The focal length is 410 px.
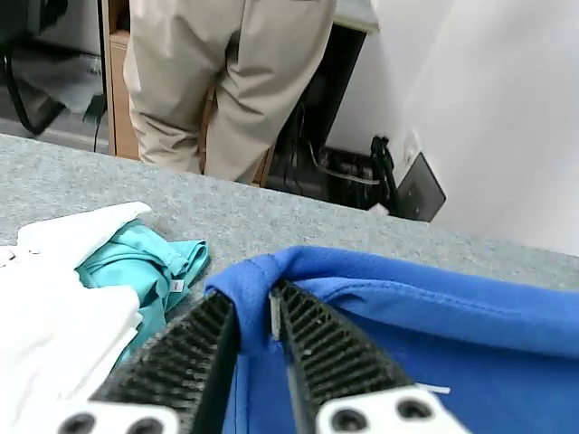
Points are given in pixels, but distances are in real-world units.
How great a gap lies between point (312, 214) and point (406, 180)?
0.824m

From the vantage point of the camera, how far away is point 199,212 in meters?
0.578

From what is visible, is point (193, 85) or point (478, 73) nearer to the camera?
point (193, 85)

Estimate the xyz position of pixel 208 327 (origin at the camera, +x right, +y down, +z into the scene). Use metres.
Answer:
(-0.017, 0.029, 0.102)

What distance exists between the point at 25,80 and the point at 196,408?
74.35 inches

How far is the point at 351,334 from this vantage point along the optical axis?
0.098 m

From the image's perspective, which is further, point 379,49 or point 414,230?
point 379,49

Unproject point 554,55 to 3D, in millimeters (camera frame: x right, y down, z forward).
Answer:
(540, -306, 803)

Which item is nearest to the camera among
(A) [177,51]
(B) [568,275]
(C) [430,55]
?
(B) [568,275]

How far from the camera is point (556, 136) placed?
2.613 ft

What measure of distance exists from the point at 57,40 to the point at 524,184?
1.701 meters

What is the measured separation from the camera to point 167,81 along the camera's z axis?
784 mm

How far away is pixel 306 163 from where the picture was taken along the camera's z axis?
1.586 m

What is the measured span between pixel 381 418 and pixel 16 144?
71.5 cm

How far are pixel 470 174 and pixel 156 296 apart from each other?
898 millimetres

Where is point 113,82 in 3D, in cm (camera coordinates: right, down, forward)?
(-43.8, -34.5, 110.0)

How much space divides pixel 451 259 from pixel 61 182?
1.846 feet

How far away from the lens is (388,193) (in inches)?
54.67

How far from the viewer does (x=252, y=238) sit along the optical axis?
555 millimetres

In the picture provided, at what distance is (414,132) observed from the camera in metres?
1.297

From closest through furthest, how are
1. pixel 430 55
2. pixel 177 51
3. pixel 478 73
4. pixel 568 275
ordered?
1. pixel 568 275
2. pixel 177 51
3. pixel 478 73
4. pixel 430 55

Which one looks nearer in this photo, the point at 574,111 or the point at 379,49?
the point at 574,111

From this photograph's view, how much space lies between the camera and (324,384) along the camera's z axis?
0.083 m
